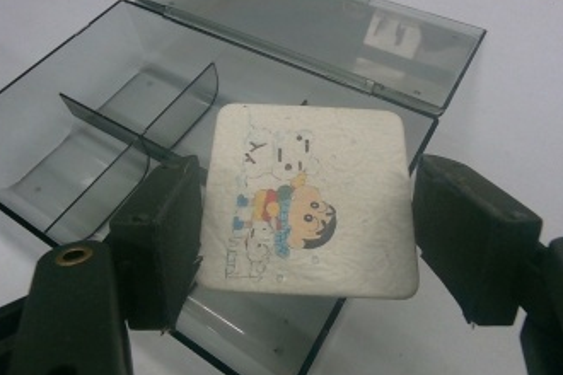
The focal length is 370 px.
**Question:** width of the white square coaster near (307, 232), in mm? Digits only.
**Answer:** 50

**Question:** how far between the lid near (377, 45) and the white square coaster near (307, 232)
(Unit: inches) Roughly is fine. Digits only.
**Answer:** 8

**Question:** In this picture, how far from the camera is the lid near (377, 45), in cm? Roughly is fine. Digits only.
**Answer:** 24

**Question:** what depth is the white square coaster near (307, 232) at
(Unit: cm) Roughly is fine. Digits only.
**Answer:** 9

